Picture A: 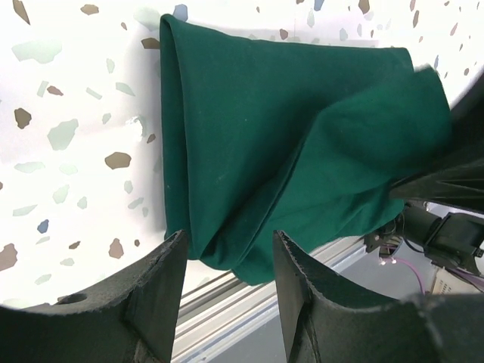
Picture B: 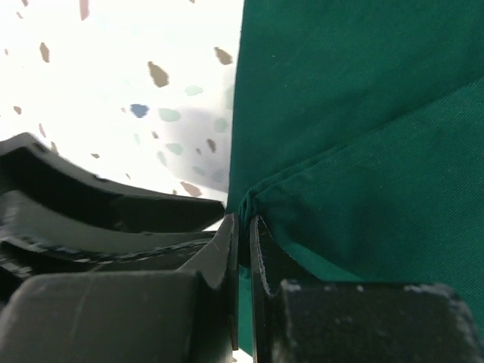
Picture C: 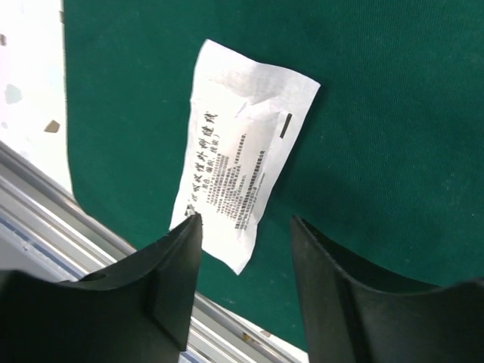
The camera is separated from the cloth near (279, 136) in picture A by 244 millimeters.
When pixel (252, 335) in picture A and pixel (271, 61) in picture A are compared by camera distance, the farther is pixel (252, 335) in picture A.
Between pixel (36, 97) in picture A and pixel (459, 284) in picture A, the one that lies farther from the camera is pixel (459, 284) in picture A.
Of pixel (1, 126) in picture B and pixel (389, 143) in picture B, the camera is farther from pixel (1, 126) in picture B.
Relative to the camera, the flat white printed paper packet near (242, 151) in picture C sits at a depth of 156 millimeters.
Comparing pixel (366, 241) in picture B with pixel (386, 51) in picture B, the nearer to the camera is pixel (386, 51) in picture B.
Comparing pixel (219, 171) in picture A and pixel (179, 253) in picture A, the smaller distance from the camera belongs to pixel (179, 253) in picture A.
